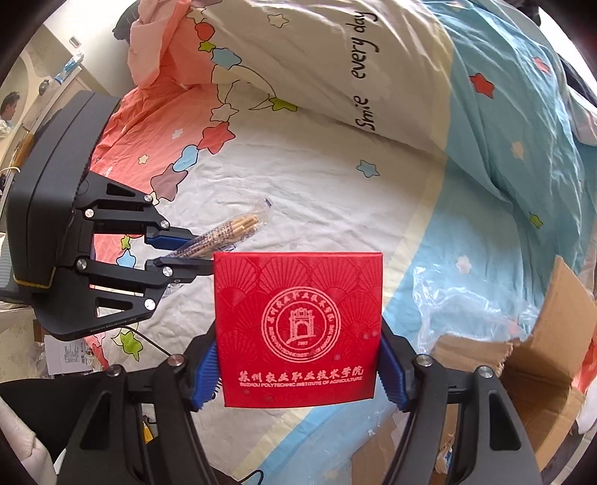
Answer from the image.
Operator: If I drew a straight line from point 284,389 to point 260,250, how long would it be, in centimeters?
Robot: ~23.2 cm
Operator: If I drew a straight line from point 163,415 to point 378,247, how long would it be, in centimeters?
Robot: ~28.7 cm
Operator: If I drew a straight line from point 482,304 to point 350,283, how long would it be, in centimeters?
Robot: ~26.8 cm
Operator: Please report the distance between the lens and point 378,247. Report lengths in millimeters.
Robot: Looks like 287 mm.
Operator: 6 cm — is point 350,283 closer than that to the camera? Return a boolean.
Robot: False
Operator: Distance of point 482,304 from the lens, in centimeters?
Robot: Estimated at 22.9 cm.
